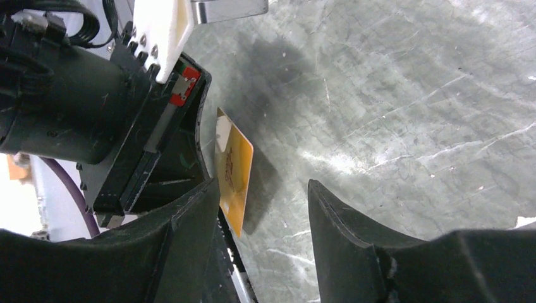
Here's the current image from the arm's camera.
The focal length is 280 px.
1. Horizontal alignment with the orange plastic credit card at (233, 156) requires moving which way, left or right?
Hmm, left.
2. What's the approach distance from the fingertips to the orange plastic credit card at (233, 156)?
Roughly 4.8 centimetres ahead of the tips.
